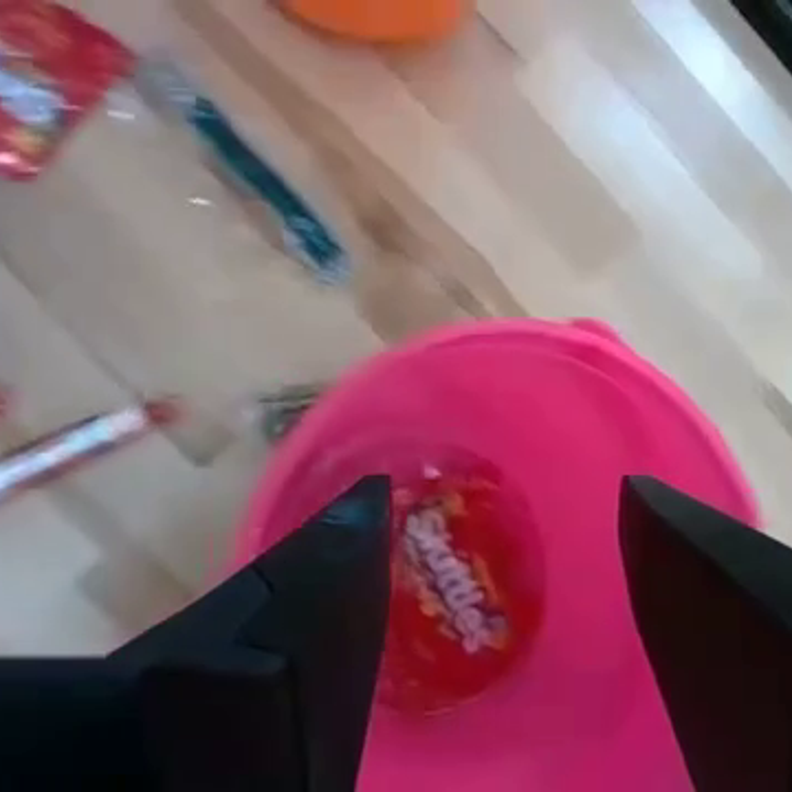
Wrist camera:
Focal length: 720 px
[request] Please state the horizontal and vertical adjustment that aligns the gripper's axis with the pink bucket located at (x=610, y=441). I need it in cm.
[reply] Right by 3.8 centimeters; down by 3.9 centimeters.
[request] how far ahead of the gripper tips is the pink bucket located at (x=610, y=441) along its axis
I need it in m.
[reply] 0.112 meters.
